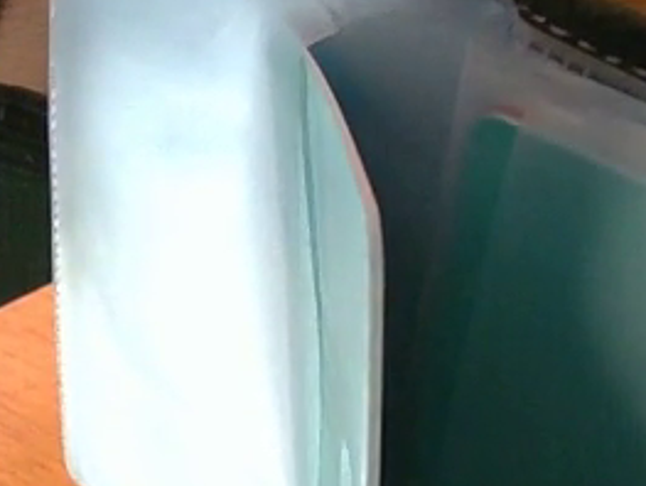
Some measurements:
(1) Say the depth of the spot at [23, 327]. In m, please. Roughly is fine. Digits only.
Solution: 0.20
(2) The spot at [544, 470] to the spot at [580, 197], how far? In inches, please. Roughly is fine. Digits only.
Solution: 1
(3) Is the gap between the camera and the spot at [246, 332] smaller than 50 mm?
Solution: no
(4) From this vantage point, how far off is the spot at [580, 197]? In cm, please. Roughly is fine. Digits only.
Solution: 8
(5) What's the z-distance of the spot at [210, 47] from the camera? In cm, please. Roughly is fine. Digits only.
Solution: 10
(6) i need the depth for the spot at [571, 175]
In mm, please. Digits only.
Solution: 76
